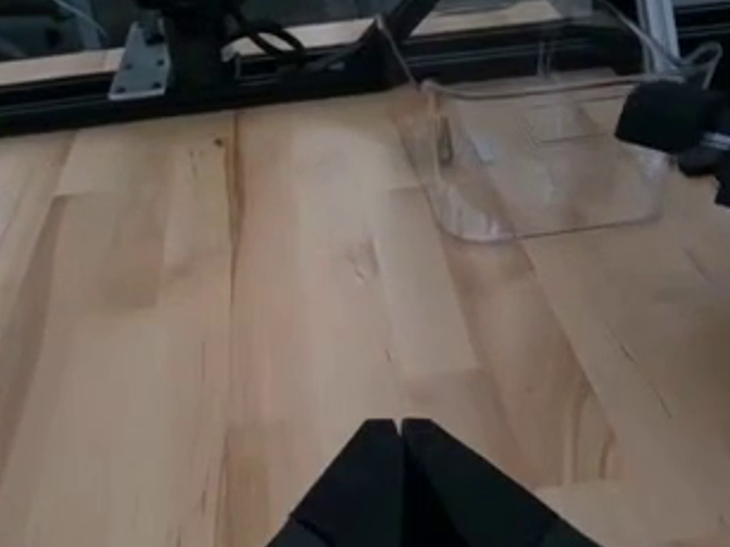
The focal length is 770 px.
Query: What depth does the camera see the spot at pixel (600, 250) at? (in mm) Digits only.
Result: 491
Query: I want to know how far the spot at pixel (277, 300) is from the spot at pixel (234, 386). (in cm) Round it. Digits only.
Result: 7
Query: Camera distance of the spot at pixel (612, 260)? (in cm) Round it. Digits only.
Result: 48
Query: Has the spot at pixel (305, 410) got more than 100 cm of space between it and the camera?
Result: nope
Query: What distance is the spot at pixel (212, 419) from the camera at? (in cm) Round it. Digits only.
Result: 39
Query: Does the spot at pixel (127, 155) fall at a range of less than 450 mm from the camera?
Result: nope
